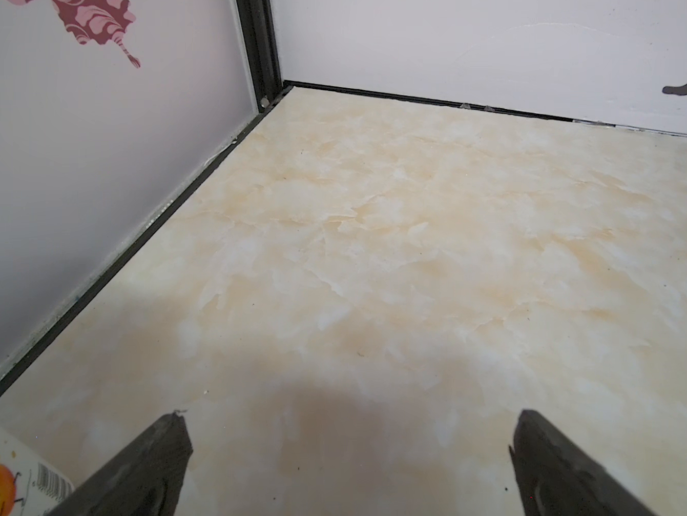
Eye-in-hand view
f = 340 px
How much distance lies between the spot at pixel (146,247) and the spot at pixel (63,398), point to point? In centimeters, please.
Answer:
10.4
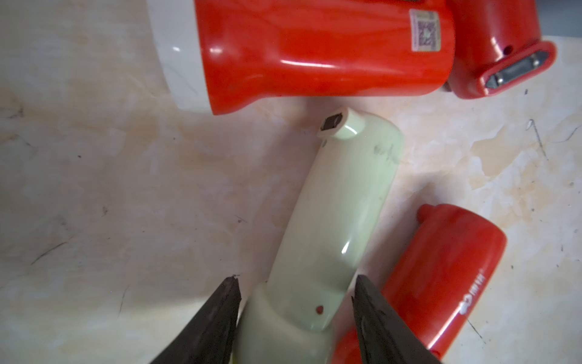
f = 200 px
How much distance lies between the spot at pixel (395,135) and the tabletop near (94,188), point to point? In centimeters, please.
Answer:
13.4
